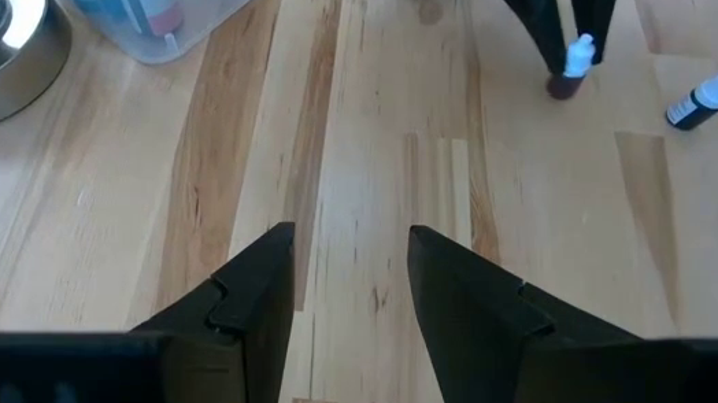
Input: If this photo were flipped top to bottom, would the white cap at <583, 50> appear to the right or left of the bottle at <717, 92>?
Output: Left.
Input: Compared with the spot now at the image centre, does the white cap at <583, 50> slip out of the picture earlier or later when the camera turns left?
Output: Earlier.
